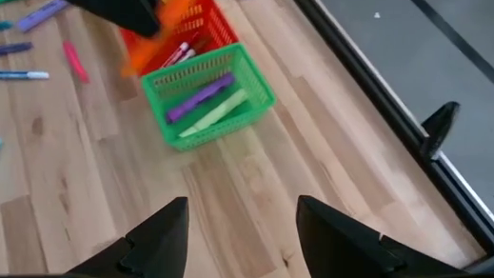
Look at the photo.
- Project the fingertip-to-purple marker @ (214, 88) vector onto the approach axis: how long is it? No need to be exact.
- 0.36 meters
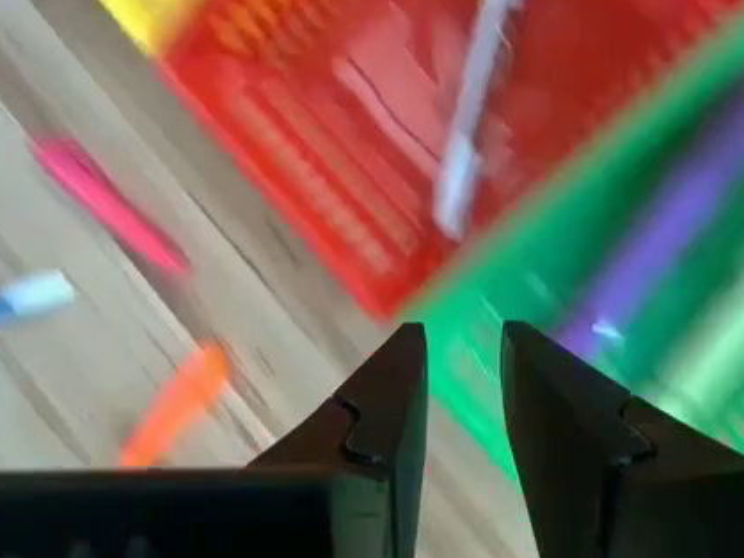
- Project the fingertip-to-red basket @ (318, 50) vector onto the approach axis: how long is it? No need to be exact.
- 0.13 meters
